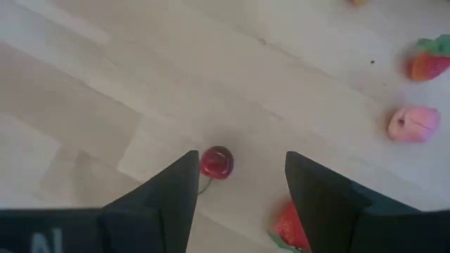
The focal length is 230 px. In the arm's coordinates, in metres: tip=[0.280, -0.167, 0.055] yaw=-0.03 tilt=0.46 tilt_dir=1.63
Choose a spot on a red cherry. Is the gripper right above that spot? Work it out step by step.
Red cherry: at (217, 162)
Going straight down, the gripper lands at: (243, 159)
Error right in the picture: about -0.019 m
Error up in the picture: about -0.002 m
Picture right, in the arm's axes = (cos(yaw), sin(yaw)) = (cos(-0.03), sin(-0.03)) = (1.000, -0.030)
Picture up, in the arm's axes = (-sin(yaw), cos(yaw)) = (0.030, 1.000)
Move = error right * picture right + error up * picture up = -0.019 * (1.000, -0.030) + (-0.002) * (0.030, 1.000) = (-0.019, -0.001) m
New position = tip + move = (0.280, -0.167) + (-0.019, -0.001) = (0.261, -0.168) m
Length of the move = sqrt((-0.019)^2 + (-0.001)^2) = 0.019 m
Lined up (within 0.02 m)? 0.019 < 0.02, so yes
